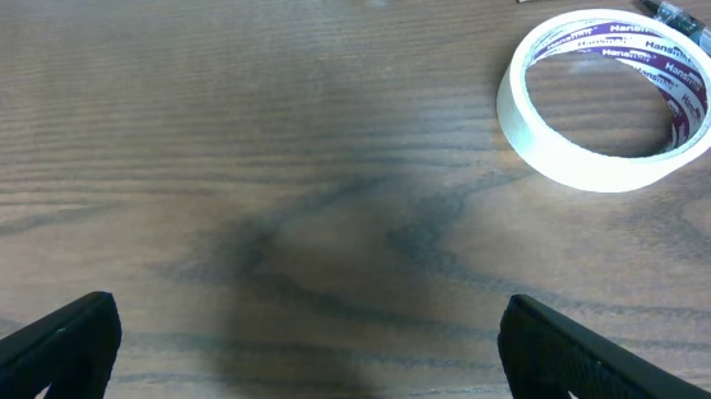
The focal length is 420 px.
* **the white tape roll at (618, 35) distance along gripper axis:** 147 mm
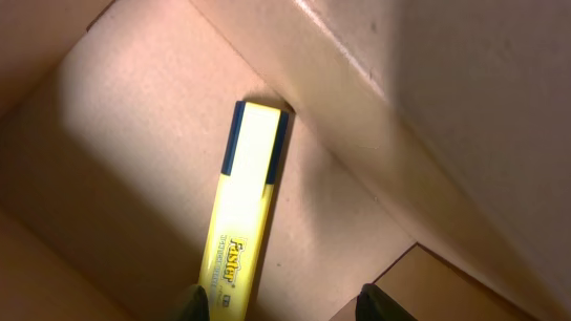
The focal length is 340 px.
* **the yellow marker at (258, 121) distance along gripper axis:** 72 mm
